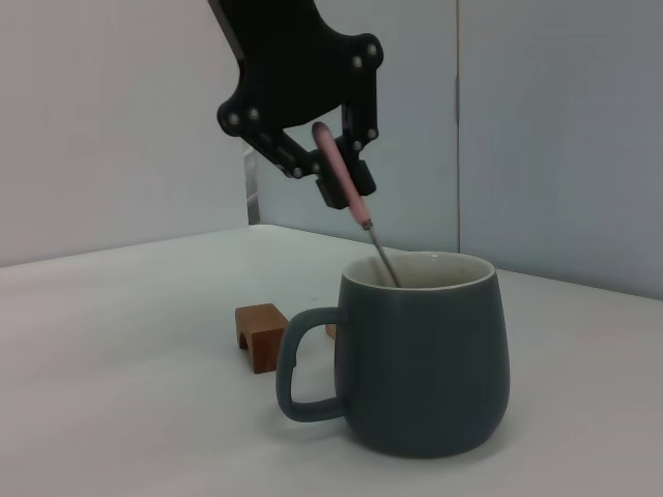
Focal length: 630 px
width of the cup at x=422, y=352 in scene (inches): 4.5
depth reading for the cup at x=422, y=352 (inches): 11.6
